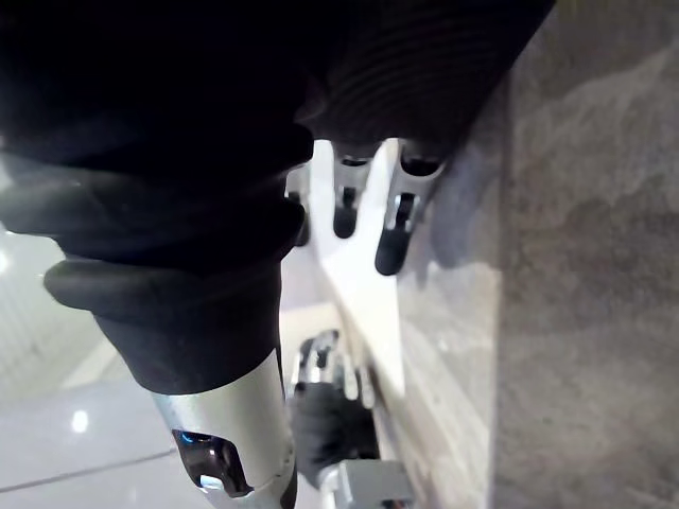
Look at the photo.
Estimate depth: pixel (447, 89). The depth is 3.0 inches.
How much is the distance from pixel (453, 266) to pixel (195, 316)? I'd say 5.0 inches.
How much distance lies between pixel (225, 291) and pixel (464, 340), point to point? The distance is about 5.2 inches.
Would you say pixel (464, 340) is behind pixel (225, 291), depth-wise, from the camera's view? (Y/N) Y
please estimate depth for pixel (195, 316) It's 2.7 inches away.
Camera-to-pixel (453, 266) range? I'd estimate 6.2 inches.
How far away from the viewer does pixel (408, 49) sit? I'd say 2.5 inches.
